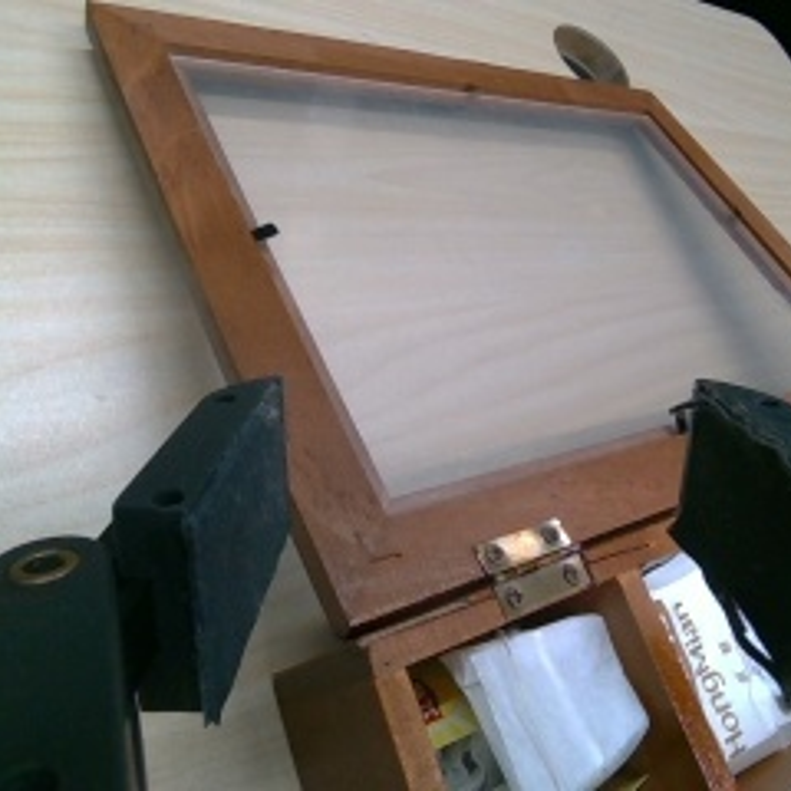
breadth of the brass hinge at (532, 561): 1.5 centimetres
